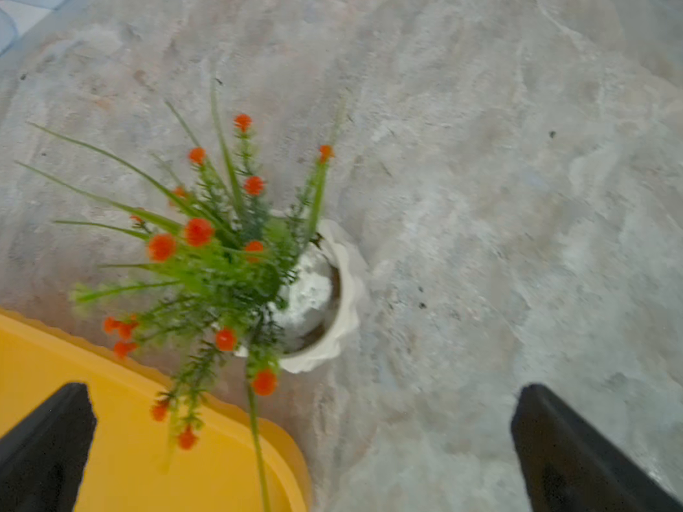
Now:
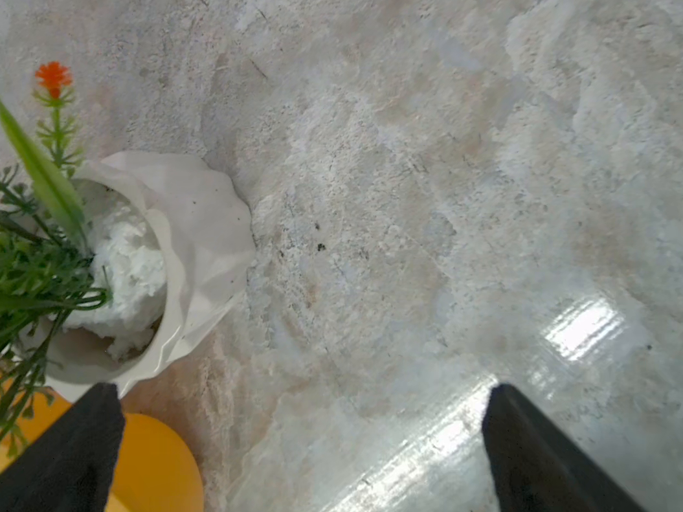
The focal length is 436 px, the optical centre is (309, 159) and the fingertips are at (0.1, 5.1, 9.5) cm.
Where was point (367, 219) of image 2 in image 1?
[460, 288]
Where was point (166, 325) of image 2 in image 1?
[336, 325]
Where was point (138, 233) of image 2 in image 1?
[309, 264]
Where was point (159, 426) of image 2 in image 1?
[279, 434]
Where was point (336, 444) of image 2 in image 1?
[423, 474]
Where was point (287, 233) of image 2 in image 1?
[396, 291]
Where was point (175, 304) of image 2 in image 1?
[346, 311]
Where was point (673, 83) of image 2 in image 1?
out of view
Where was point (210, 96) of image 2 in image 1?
[347, 183]
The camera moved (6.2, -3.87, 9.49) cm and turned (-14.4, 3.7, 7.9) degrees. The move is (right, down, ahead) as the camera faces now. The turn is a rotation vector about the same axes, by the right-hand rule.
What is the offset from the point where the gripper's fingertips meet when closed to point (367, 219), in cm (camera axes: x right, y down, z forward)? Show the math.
In image 1: (460, 288)
Lens distortion: small
With the camera's turn undone = (460, 288) rotated by (14.4, -3.7, -7.9) degrees = (432, 155)
Shift in x = 432 - 367 = 65 px
Pixels from centre = 432 - 309 = 123 px
Depth = (focal length * move right - pixels from centre * move ahead) / shift = (436 * 6.2 - 123 * 9.49) / 65 = (2703.2 - 1167.27) / 65 = 1535.93 / 65 = 23.6 cm
Right of the camera ≈ 3.1 cm
Down from the camera ≈ 3.0 cm
From the fingertips = (right, down, depth) - fingertips = (3.1, 3.0, 23.6) - (0.1, 5.1, 9.5) = (3.0, -2.1, 14.1) cm
Would closing now pinch that exact spot? no
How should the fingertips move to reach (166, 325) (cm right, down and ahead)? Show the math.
In image 1: (336, 325)
Lens distortion: small
With the camera's turn undone = (336, 325) rotated by (14.4, -3.7, -7.9) degrees = (321, 205)
Shift in x = 321 - 166 = 155 px
Pixels from centre = 321 - 309 = 12 px
Depth = (focal length * move right - pixels from centre * move ahead) / shift = (436 * 6.2 - 12 * 9.49) / 155 = (2703.2 - 113.88) / 155 = 2589.32 / 155 = 16.7 cm
Right of the camera ≈ -5.5 cm
Down from the camera ≈ 5.9 cm
From the fingertips = (right, down, depth) - fingertips = (-5.5, 5.9, 16.7) - (0.1, 5.1, 9.5) = (-5.6, 0.8, 7.2) cm
Would closing now pinch that exact spot? no
